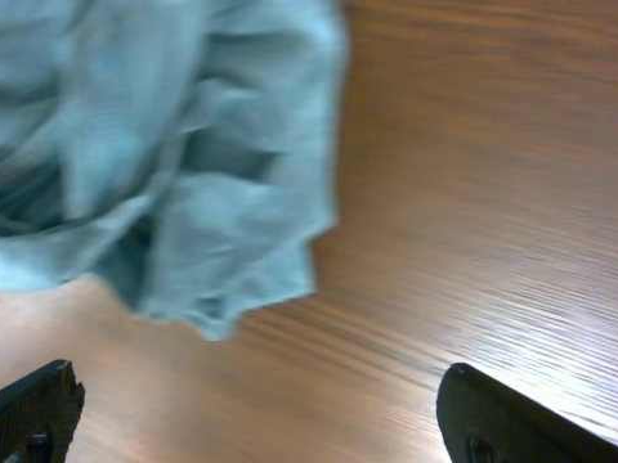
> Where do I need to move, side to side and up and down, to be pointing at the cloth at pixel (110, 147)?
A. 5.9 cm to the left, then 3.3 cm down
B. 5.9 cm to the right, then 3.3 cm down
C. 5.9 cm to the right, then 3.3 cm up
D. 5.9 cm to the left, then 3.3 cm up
D
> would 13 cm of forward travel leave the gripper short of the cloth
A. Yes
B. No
B
